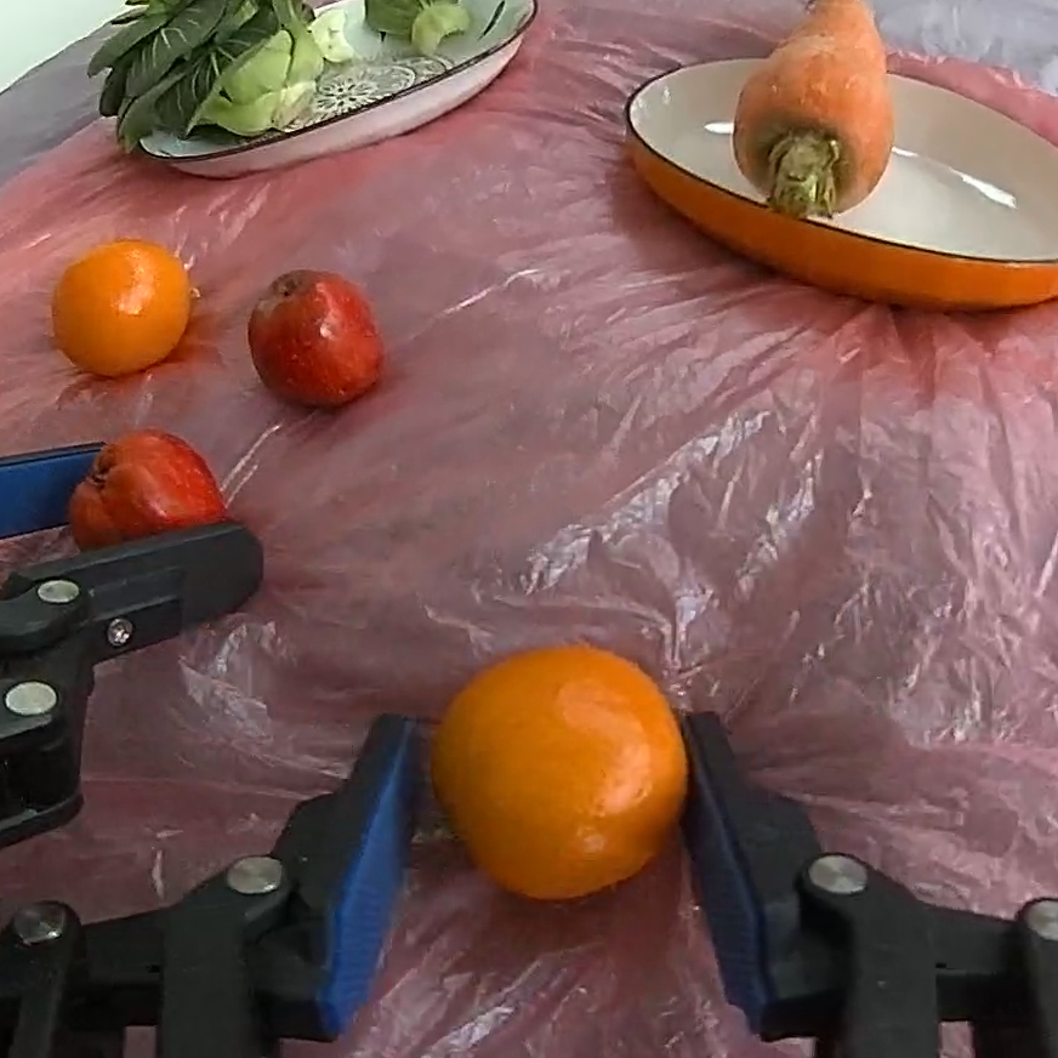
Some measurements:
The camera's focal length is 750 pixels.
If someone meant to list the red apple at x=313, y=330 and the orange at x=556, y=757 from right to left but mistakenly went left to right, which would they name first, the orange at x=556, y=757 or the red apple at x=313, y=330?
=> the red apple
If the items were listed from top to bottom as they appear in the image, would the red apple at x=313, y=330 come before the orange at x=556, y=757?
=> yes
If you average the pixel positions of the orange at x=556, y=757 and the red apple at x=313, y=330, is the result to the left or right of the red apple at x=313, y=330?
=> right
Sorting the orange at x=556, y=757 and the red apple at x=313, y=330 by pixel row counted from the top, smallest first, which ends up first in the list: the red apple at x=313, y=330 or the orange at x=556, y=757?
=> the red apple
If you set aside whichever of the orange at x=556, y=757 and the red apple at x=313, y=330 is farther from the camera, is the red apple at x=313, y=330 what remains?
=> no
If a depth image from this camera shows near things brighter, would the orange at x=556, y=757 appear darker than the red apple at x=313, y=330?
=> no
